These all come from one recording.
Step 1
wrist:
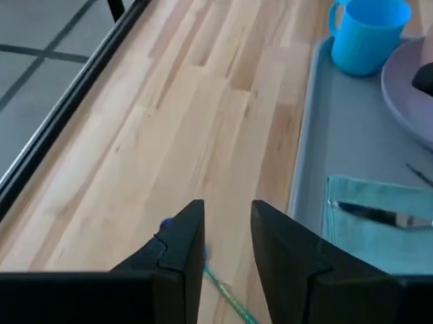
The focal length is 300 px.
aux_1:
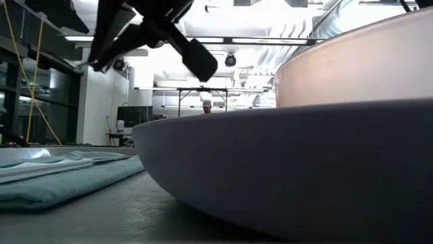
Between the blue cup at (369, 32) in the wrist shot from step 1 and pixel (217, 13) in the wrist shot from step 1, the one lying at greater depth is pixel (217, 13) in the wrist shot from step 1.
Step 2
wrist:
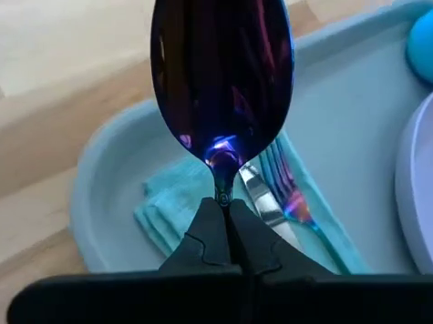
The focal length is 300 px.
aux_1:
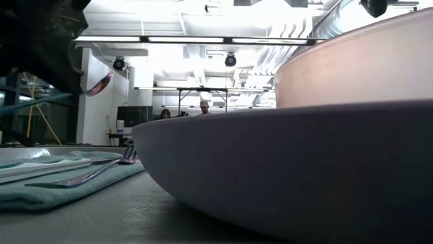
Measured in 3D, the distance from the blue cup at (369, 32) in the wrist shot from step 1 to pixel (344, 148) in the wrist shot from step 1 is 16 centimetres.
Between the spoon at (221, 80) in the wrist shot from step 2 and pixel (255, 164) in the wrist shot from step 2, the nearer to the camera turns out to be the spoon at (221, 80) in the wrist shot from step 2.
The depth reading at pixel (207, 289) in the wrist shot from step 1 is 32 centimetres.
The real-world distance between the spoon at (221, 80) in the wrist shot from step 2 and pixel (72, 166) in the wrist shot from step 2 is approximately 13 centimetres.
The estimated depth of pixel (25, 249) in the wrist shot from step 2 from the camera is 16 centimetres.
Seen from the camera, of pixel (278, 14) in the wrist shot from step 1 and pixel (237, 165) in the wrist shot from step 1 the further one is pixel (278, 14) in the wrist shot from step 1.
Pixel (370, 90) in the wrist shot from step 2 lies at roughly 30 centimetres from the camera.
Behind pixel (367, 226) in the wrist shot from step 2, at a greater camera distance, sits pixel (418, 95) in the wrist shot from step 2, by 7 centimetres.
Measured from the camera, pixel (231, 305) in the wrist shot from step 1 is 31 centimetres away.
